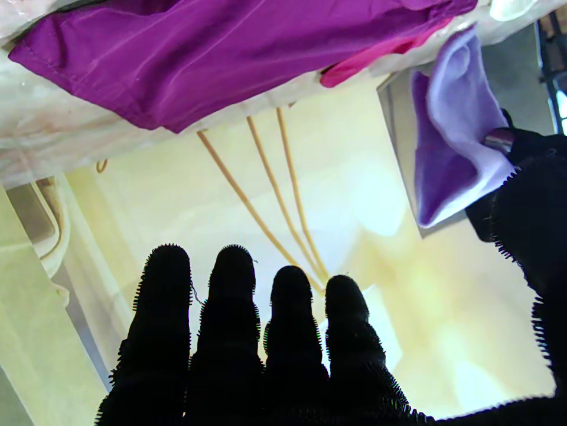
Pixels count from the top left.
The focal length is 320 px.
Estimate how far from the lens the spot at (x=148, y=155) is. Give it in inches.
About 22.4in.
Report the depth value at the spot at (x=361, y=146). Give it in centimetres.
About 70.7cm.
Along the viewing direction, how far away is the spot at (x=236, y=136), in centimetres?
Close to 62.3cm.
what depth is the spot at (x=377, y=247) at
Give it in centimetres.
72.2cm from the camera.
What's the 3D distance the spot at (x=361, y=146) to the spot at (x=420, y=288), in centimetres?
Somewhere around 36.3cm.
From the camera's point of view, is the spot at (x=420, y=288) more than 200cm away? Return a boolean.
False
